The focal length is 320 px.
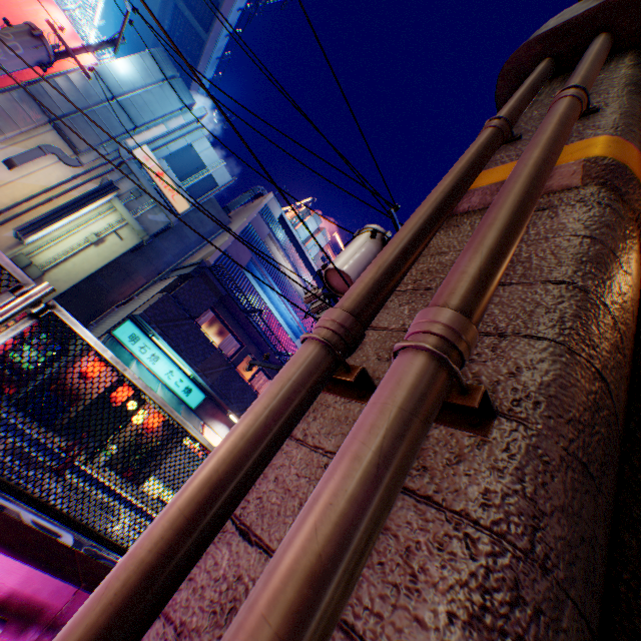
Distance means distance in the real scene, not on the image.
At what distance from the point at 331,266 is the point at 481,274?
527 centimetres

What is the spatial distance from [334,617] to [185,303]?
12.6 metres

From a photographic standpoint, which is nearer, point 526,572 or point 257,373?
point 526,572

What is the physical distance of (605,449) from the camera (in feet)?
4.09

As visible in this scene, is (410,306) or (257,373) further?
(257,373)

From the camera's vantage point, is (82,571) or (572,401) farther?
(82,571)

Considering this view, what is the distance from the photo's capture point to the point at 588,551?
40.9 inches

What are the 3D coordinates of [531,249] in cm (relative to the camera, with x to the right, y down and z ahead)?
(119, -40, 180)

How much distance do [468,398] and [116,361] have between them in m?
2.91

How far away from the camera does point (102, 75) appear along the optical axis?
39.9 feet

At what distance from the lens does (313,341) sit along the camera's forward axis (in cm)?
147

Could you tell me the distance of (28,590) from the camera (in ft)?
6.92

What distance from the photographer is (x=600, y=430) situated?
1226 millimetres

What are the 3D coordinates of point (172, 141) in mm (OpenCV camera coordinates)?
(-6525, -7897, 14156)

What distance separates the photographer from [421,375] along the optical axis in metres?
1.02

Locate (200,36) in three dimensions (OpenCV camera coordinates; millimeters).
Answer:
(-9587, -22744, 25672)

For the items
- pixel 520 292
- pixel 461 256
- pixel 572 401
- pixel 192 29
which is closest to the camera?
pixel 572 401

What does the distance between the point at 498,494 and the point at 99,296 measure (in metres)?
17.5

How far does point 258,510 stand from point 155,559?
449 mm

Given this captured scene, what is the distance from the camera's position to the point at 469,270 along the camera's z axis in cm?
130

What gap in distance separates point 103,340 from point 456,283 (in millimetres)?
12376

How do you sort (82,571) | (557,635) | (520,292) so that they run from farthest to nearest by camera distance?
(82,571)
(520,292)
(557,635)

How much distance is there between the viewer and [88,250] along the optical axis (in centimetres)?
1236
